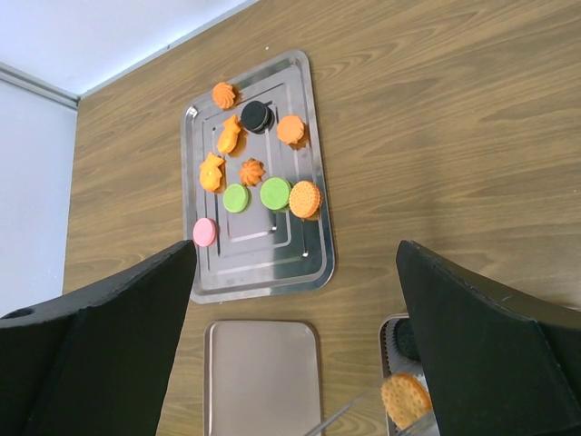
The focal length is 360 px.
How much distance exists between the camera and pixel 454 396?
101 mm

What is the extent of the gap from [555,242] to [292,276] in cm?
29.0

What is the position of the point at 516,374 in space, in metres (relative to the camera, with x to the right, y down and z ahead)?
(0.046, 0.032, 0.073)

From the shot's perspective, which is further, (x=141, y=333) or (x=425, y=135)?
(x=425, y=135)

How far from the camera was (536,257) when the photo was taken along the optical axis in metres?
0.335

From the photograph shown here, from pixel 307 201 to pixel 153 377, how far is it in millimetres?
359

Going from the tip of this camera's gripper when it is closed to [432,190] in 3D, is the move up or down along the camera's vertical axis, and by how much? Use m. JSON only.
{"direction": "up", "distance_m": 0.050}

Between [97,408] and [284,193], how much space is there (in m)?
0.411

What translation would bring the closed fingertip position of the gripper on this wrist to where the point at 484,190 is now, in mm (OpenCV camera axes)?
(199, -47, 218)

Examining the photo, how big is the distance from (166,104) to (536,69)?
58.7cm

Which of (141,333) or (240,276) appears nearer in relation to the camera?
(141,333)

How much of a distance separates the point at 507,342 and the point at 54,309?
0.328 feet

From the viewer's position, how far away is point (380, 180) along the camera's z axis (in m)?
0.429

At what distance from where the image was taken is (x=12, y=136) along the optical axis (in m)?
0.774

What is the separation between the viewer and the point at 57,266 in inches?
31.96

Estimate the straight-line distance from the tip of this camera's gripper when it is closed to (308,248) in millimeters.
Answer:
318

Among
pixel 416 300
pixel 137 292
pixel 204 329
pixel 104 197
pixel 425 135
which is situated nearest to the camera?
pixel 137 292

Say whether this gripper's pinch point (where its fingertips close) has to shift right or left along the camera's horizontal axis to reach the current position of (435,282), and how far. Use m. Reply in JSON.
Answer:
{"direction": "right", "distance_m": 0.047}

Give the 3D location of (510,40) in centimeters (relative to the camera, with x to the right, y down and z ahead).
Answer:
(23.1, -19.2, 37.5)

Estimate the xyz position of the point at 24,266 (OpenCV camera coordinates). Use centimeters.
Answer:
(-58.3, 10.1, 75.6)

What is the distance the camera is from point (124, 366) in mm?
90

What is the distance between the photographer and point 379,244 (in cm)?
41.7

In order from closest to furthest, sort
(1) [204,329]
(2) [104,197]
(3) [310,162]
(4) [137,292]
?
(4) [137,292] → (3) [310,162] → (1) [204,329] → (2) [104,197]

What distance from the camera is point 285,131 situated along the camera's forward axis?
0.492 meters

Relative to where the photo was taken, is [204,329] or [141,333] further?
[204,329]

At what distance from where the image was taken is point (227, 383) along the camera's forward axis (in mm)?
500

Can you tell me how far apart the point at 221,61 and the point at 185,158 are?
0.589 ft
